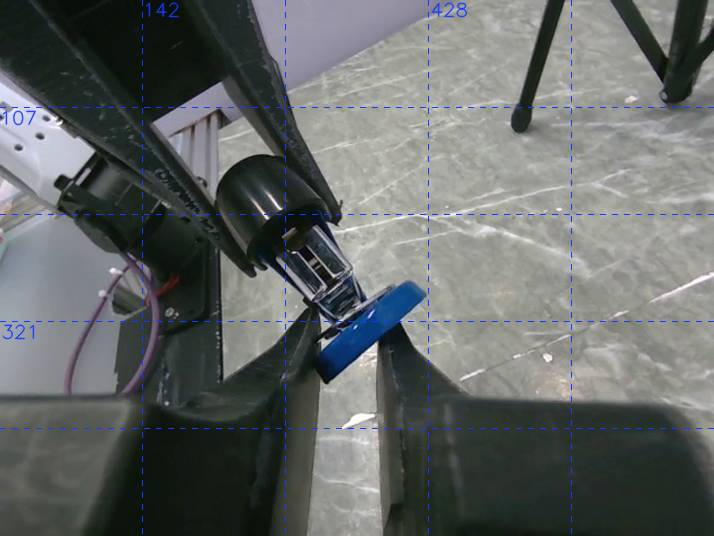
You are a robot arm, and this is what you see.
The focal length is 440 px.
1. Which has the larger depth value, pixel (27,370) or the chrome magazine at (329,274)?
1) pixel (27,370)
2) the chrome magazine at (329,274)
1) pixel (27,370)
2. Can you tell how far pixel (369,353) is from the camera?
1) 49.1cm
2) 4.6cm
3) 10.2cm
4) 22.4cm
3) 10.2cm
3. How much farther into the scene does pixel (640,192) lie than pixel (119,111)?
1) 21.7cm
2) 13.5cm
1) 21.7cm
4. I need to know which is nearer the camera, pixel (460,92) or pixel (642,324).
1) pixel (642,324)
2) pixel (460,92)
1) pixel (642,324)
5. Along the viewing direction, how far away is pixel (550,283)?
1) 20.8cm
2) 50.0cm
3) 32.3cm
3) 32.3cm
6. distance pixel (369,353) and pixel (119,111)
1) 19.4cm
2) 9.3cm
2) 9.3cm
